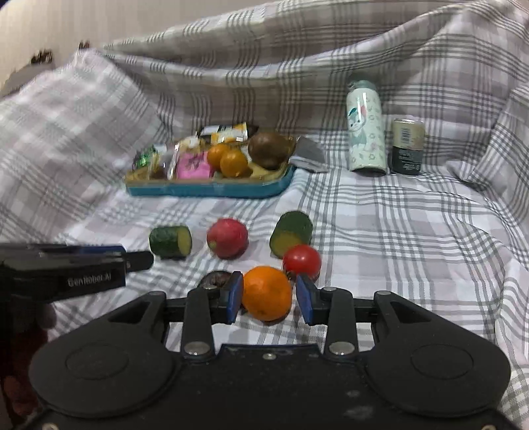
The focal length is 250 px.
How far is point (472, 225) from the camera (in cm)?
23.5
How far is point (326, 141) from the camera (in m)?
0.467
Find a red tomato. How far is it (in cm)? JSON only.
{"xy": [302, 259], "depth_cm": 20.4}
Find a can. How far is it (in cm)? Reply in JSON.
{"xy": [408, 132], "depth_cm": 34.2}
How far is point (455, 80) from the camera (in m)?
0.278
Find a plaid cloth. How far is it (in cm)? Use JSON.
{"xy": [441, 237], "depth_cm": 23.8}
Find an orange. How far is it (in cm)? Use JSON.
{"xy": [267, 291], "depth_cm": 17.5}
